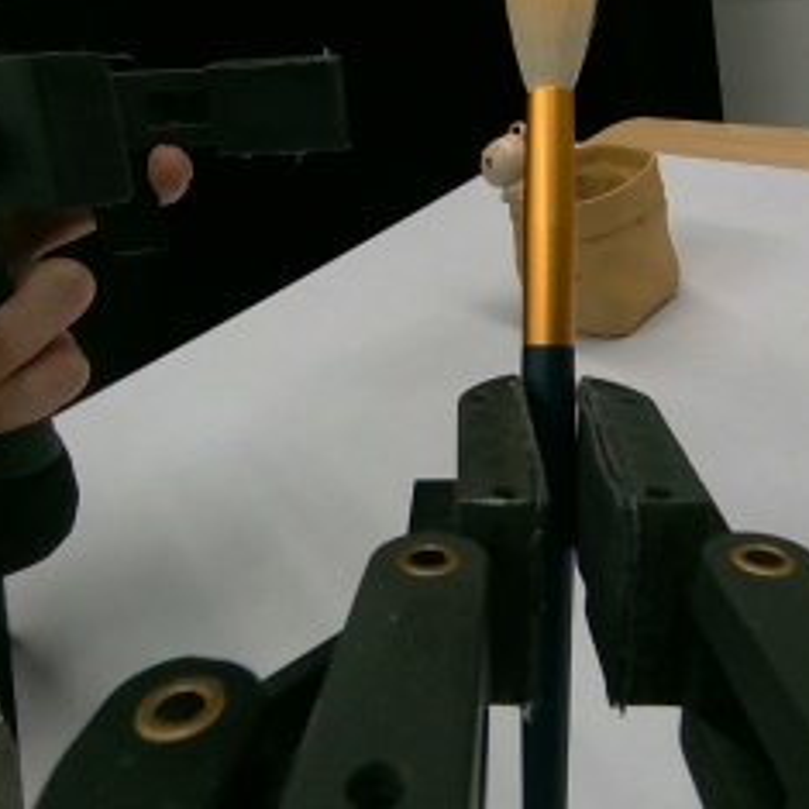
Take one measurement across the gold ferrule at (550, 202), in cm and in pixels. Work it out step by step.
Physical size ~ 2.8 cm
Opposite edges: (550, 87), (550, 342)
Size in the image = 342 - 87 = 255 px
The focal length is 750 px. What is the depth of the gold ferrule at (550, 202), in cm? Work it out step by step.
Depth = focal length * physical size / size in the image = 750 * 2.8 / 255 = 8.2 cm
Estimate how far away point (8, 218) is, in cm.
20.1
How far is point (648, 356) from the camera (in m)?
0.35
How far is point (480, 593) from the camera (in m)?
0.06
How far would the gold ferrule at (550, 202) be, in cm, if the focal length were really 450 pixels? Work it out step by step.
Depth = focal length * physical size / size in the image = 450 * 2.8 / 255 = 4.9 cm
